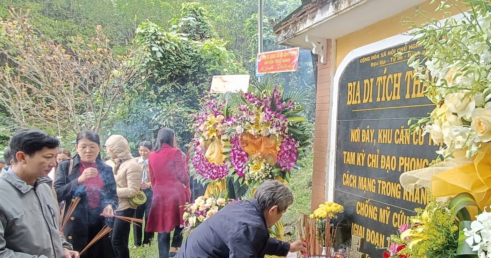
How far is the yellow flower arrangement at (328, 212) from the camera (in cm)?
239.6
